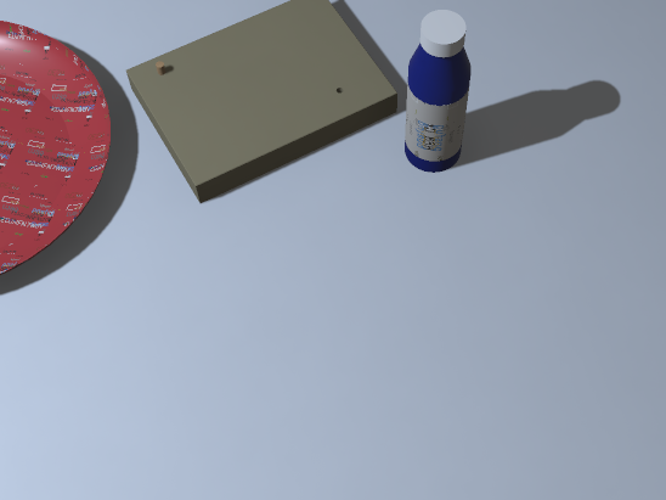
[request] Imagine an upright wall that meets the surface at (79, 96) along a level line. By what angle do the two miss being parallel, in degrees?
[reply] 63°.
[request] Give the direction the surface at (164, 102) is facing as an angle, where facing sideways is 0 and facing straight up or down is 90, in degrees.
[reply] 90°.
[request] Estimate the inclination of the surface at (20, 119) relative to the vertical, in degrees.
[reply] 90°.
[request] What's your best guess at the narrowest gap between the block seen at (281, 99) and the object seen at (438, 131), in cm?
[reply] 2 cm.
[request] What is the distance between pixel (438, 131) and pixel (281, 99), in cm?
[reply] 13 cm.
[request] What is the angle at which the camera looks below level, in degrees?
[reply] 60°.
